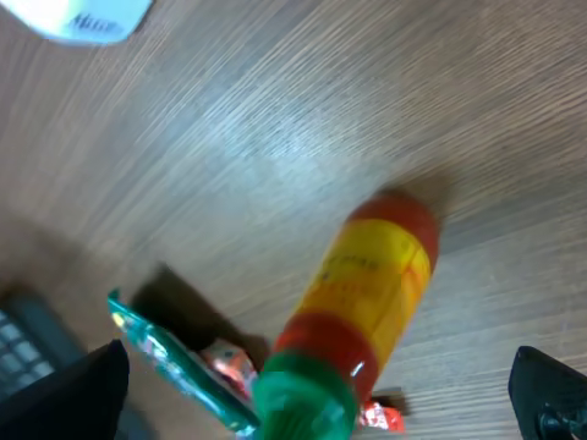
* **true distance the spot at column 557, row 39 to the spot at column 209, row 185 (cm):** 25.1
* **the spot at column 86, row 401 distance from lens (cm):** 8.1
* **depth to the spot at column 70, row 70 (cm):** 34.5
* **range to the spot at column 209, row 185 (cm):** 32.8
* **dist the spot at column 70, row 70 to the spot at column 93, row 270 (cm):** 22.9
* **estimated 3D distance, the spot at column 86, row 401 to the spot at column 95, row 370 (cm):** 0.6
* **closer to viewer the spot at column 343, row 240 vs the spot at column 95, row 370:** spot at column 95, row 370
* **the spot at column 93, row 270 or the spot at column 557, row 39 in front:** spot at column 557, row 39
